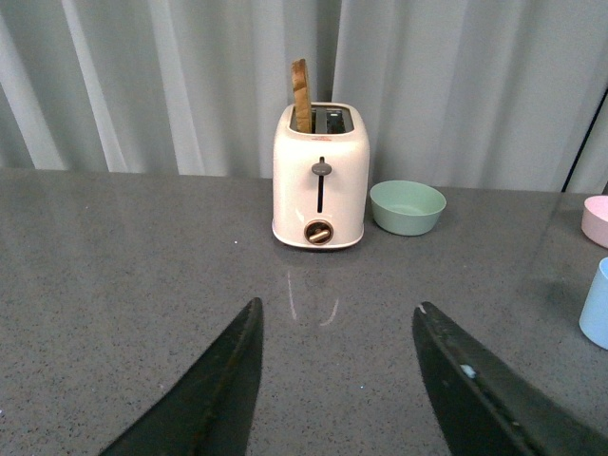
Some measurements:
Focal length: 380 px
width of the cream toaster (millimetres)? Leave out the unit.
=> 125
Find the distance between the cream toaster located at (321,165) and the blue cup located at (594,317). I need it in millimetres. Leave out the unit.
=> 343
